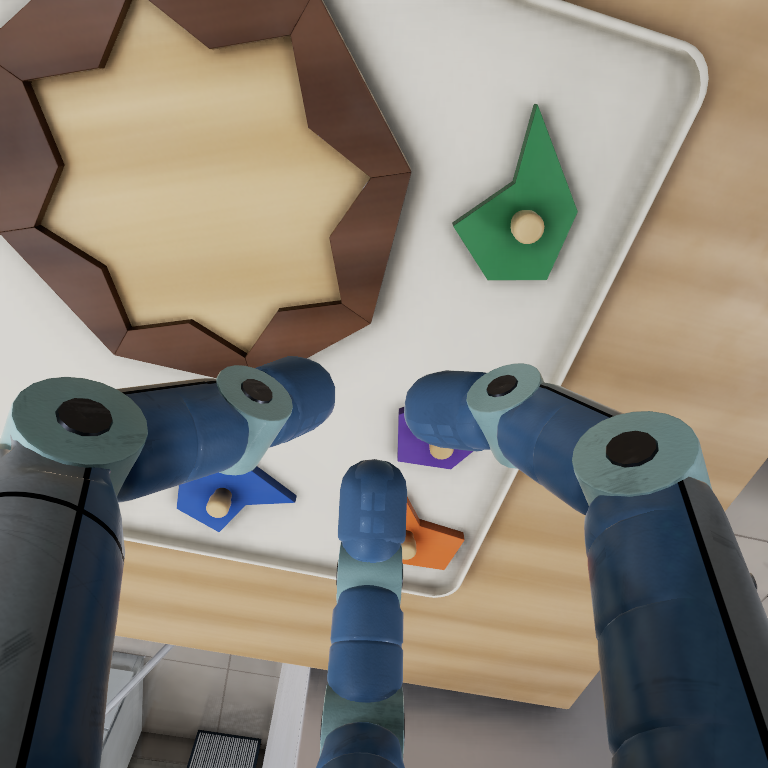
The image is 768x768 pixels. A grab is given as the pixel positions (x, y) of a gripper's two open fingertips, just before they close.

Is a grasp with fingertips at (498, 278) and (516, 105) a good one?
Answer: No

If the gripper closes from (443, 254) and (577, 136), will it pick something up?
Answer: Yes

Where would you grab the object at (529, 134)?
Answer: [[467, 282], [580, 156]]

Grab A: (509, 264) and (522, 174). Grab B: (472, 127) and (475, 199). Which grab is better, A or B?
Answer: A

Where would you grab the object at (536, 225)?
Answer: [[493, 245], [555, 196]]

